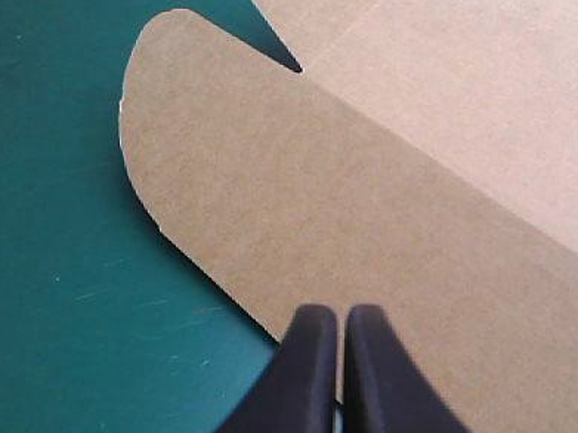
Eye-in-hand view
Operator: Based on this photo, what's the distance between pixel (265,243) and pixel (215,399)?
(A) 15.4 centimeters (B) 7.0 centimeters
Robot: B
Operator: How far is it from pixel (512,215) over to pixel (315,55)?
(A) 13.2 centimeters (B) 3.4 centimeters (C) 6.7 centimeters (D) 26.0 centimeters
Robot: A
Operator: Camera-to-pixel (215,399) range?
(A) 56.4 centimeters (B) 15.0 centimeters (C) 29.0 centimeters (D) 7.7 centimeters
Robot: C
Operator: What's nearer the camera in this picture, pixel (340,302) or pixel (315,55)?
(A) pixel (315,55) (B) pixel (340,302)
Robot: B
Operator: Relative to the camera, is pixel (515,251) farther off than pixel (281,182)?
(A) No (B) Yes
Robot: A
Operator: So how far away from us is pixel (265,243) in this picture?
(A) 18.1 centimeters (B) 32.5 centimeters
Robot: B
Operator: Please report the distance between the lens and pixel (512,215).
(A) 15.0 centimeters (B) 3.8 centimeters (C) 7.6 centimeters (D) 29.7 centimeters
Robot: D
